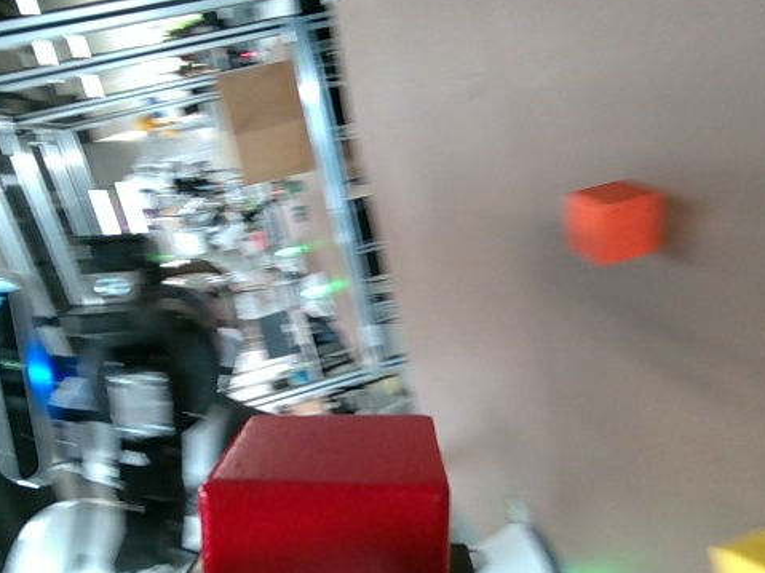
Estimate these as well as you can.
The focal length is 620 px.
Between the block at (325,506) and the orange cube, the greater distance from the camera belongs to the orange cube.
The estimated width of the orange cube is 73 mm.
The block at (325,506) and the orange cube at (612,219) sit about 409 mm from each other.
